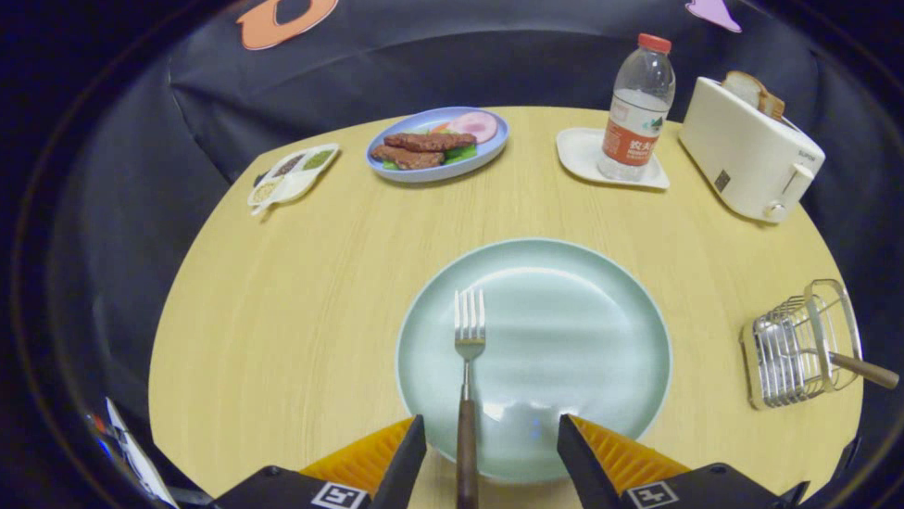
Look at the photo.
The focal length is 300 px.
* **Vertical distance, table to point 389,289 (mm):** 0
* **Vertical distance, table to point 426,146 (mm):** 38
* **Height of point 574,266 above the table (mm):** 16
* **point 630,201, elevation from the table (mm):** 0
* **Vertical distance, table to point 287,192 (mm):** 20
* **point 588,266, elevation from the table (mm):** 20
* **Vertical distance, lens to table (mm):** 230
